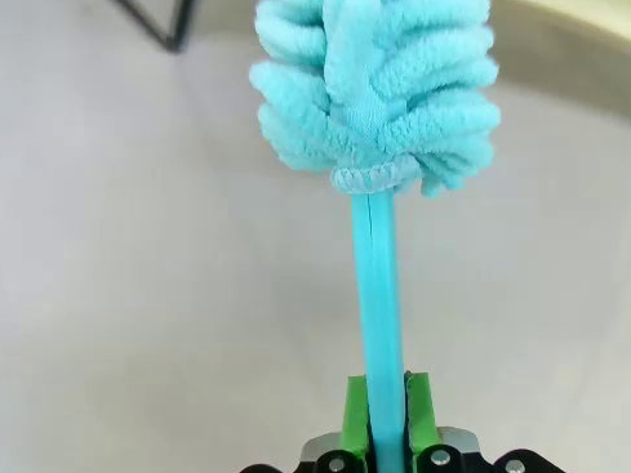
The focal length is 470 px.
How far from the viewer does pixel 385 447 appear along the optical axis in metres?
0.116

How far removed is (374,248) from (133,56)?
0.279 metres

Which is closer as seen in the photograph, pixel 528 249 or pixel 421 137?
pixel 421 137

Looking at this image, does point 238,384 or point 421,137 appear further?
point 238,384

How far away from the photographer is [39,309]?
0.325 meters

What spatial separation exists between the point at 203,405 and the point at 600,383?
335mm

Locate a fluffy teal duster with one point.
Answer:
(372, 67)

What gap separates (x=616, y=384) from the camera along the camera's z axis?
1.123 feet

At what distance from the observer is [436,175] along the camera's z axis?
0.125 meters

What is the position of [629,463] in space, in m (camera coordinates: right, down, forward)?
(0.309, 0.223, 0.351)

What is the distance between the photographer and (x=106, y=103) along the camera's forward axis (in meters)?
0.312

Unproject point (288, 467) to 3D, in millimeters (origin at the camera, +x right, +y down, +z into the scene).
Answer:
(-24, 182, 341)

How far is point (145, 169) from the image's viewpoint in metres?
0.318

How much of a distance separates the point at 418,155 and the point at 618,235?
1.010 feet

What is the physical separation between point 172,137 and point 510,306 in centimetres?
27.8

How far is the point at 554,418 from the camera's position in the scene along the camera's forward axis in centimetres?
34.3

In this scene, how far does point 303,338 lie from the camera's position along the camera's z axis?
0.332 meters

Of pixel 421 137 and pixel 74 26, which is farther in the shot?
pixel 74 26
